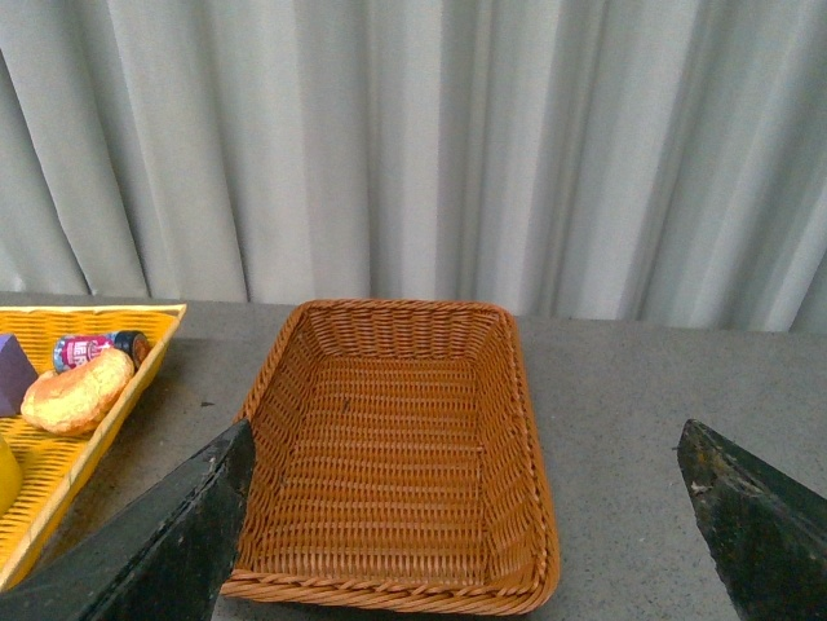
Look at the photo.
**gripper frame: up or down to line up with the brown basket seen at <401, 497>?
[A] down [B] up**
A

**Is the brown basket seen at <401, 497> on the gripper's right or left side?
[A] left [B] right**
A

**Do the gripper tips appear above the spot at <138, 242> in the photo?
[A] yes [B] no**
B

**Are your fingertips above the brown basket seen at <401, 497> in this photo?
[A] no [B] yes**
B

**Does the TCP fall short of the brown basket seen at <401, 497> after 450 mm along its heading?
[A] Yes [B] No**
B

